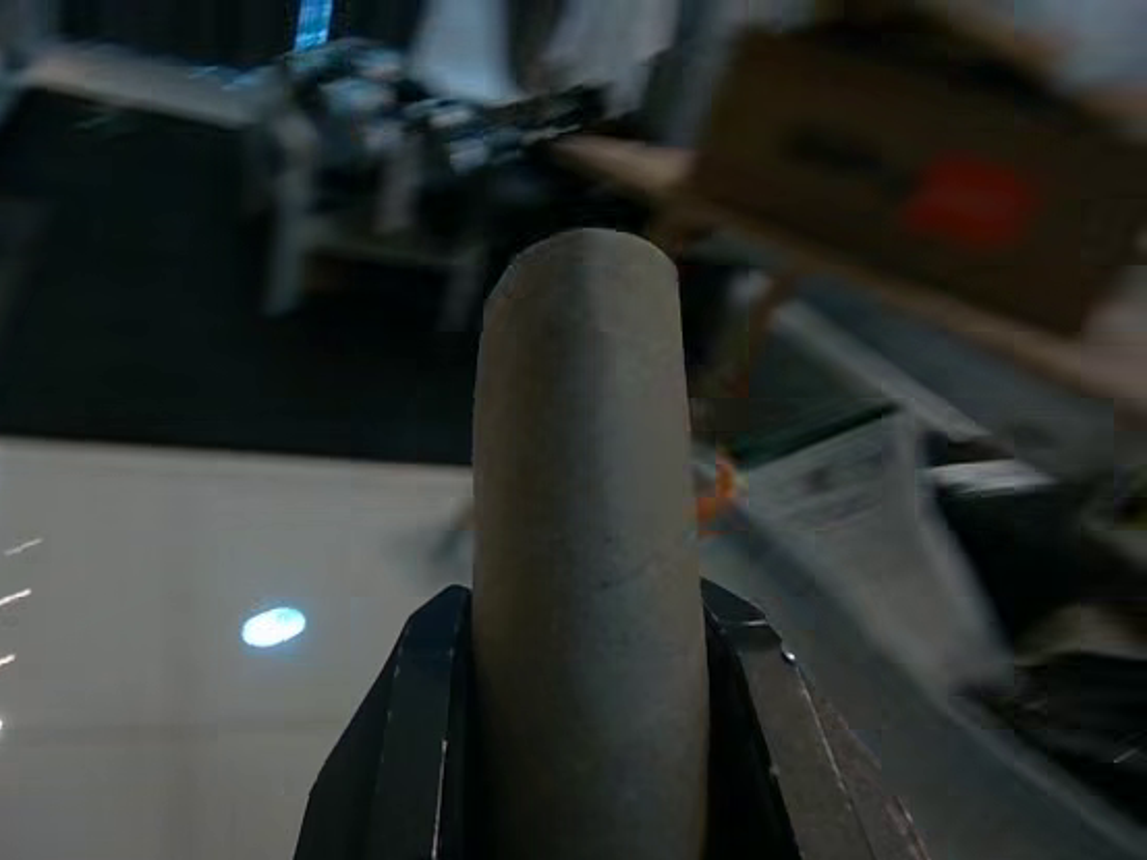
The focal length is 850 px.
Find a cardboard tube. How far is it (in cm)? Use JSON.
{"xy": [588, 579], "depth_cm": 7.5}
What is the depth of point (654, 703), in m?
0.07
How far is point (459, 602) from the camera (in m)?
0.09
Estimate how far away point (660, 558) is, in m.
0.08
